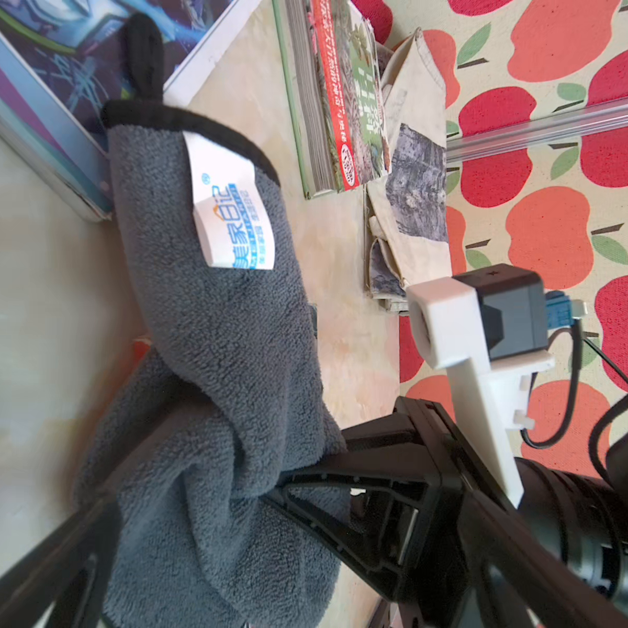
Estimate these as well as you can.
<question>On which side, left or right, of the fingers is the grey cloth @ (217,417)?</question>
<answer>left</answer>
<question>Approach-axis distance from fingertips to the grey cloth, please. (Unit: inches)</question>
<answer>1.2</answer>
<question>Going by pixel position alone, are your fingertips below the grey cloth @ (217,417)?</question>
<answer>yes</answer>
